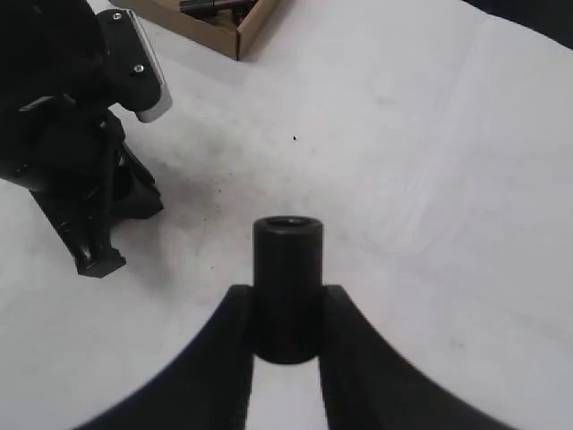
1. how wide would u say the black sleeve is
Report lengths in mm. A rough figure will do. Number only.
17
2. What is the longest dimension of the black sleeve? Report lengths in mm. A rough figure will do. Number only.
37
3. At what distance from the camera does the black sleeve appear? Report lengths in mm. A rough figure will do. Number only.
105
